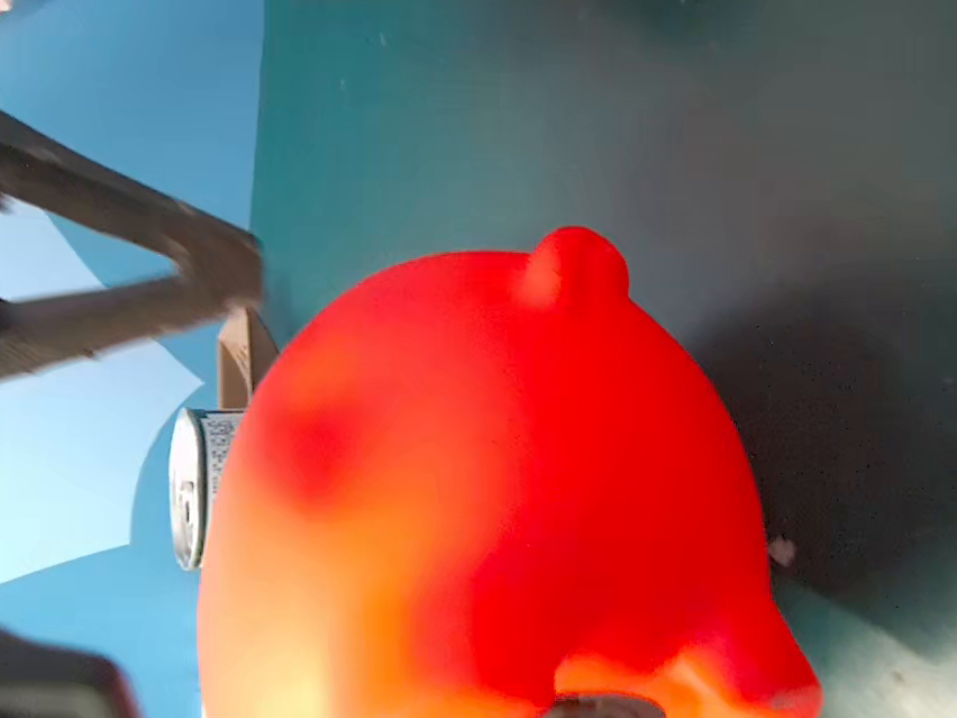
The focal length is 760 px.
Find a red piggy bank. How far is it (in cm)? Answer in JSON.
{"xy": [492, 588], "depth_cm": 9.5}
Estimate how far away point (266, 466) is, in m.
0.114
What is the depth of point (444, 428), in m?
0.104
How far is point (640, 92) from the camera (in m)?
0.195
